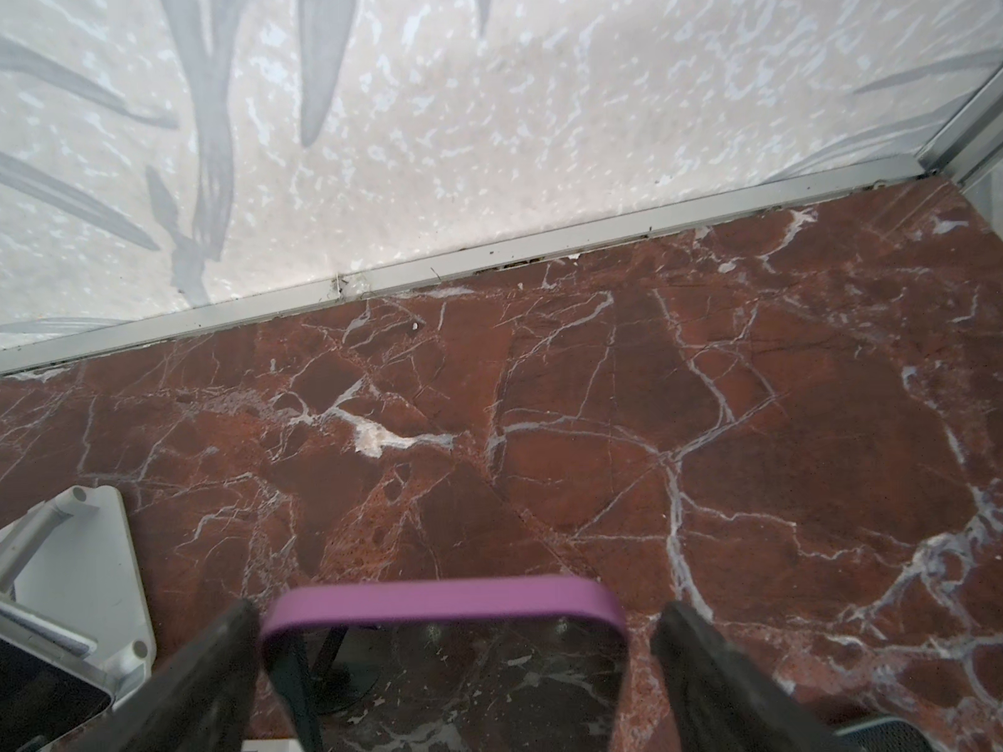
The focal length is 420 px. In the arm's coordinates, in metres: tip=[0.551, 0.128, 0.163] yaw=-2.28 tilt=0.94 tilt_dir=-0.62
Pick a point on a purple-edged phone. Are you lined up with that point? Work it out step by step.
Purple-edged phone: at (450, 664)
Where the gripper would land if it went straight down: (448, 621)
Error right in the picture ~ 0.002 m
Error up in the picture ~ -0.007 m
Picture right, in the arm's axes = (cos(yaw), sin(yaw)) = (cos(-2.28), sin(-2.28)) = (-0.651, -0.759)
Picture up, in the arm's axes = (-sin(yaw), cos(yaw)) = (0.759, -0.651)
Move = error right * picture right + error up * picture up = 0.002 * (-0.651, -0.759) + (-0.007) * (0.759, -0.651) = (-0.007, 0.003) m
Goal = tip + move = (0.551, 0.128) + (-0.007, 0.003) = (0.544, 0.131) m
Distance to move = sqrt((-0.007)**2 + 0.003**2) = 0.008 m
Lined up (within 0.02 m)? 0.008 < 0.02, so yes
